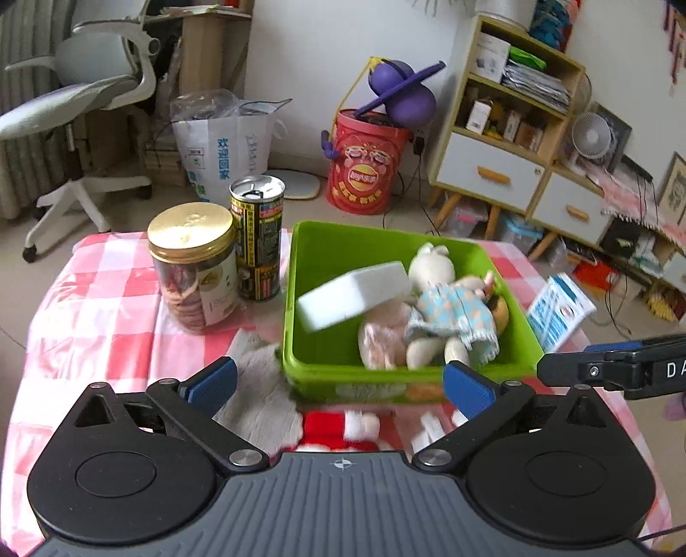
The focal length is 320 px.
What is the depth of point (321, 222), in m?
0.371
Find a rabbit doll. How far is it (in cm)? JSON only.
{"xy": [442, 309], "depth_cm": 27.4}
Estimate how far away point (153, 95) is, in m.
0.864
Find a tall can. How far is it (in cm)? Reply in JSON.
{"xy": [257, 238], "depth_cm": 29.8}
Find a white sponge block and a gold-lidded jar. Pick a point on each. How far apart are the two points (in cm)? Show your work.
White sponge block: pixel (354, 294), depth ≈ 24.3 cm
Gold-lidded jar: pixel (195, 266), depth ≈ 25.3 cm
Offset in the image plane ≈ 13.6 cm
Depth offset = 25.3 − 24.3 = 1.0 cm
Straight-line distance = √(offset in the image plane² + depth offset²) = √(13.6² + 1.0²) = 13.6 cm
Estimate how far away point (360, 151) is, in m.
1.002
